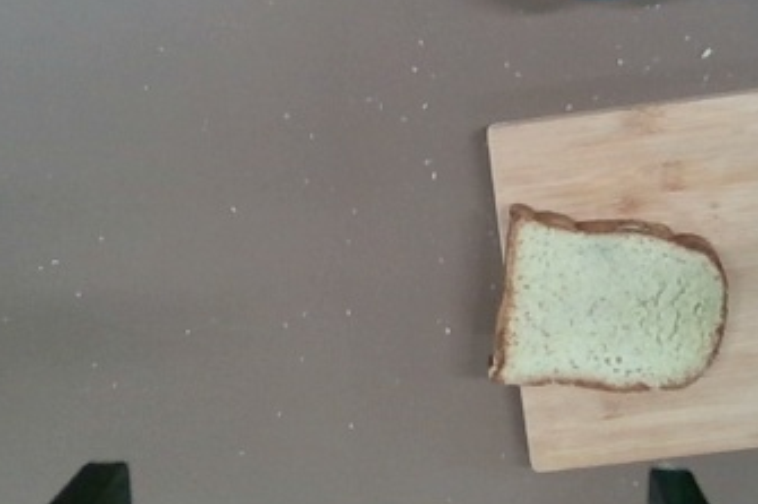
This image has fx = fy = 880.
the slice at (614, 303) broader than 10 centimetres Yes
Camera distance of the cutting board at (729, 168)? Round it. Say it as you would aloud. Fifty-four centimetres
